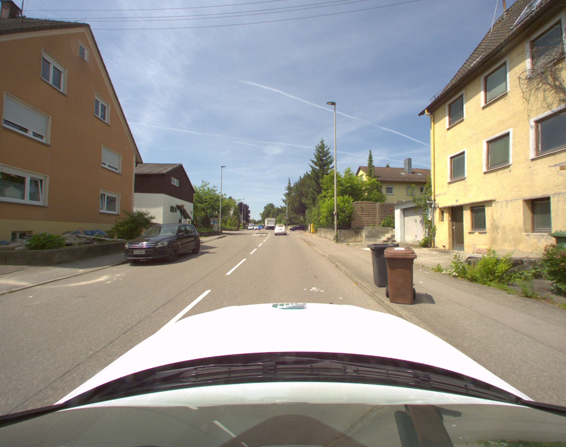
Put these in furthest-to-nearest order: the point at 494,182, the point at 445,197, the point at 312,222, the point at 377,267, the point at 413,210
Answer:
1. the point at 312,222
2. the point at 413,210
3. the point at 445,197
4. the point at 494,182
5. the point at 377,267

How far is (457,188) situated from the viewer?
30.0 feet

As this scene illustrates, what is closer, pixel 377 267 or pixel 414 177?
pixel 377 267

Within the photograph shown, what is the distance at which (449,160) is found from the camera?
965 centimetres

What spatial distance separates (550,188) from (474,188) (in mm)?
2455

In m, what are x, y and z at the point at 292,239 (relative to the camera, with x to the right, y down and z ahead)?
(0.95, 1.53, 20.41)

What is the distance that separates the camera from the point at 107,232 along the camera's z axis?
14178 millimetres

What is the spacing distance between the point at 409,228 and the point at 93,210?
1892 cm

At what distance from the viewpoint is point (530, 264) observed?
462cm

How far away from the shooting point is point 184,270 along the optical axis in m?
7.21

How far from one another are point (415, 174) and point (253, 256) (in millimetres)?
32056

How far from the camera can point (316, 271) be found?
669 centimetres

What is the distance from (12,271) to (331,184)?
1975 cm

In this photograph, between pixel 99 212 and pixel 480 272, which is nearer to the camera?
pixel 480 272

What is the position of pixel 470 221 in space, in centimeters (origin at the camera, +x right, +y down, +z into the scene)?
(750, -8, 839)

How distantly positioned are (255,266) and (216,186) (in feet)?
93.0

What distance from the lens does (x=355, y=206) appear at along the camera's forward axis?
600 inches

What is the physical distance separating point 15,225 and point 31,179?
169 inches

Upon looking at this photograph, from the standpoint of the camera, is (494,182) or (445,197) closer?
(494,182)

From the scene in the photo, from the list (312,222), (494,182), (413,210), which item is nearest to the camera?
(494,182)

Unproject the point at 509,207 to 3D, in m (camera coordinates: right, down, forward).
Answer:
(7.46, -0.51, 6.88)

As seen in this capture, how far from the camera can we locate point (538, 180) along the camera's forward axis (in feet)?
20.3

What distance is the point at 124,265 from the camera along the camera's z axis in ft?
27.4
